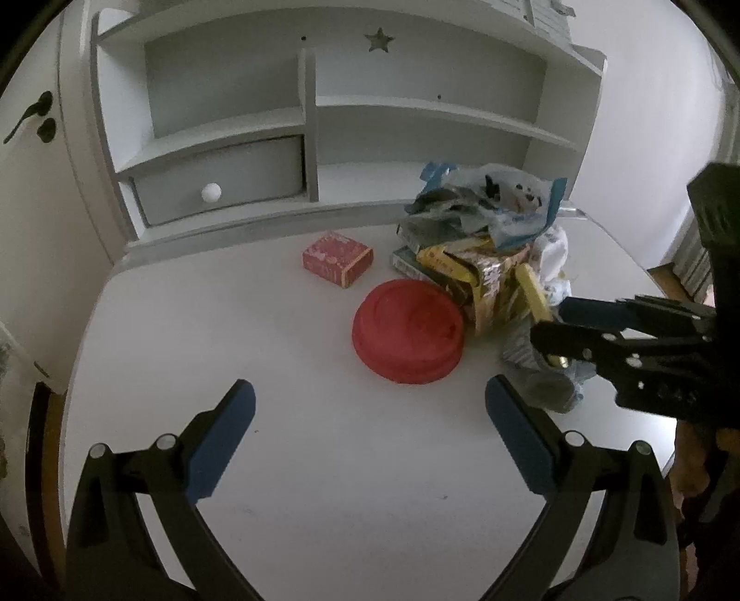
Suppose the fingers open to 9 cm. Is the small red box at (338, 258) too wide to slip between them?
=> No.
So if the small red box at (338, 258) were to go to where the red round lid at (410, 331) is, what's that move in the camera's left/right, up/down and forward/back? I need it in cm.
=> Right by 5.4 cm; down by 5.7 cm; back by 4.8 cm.
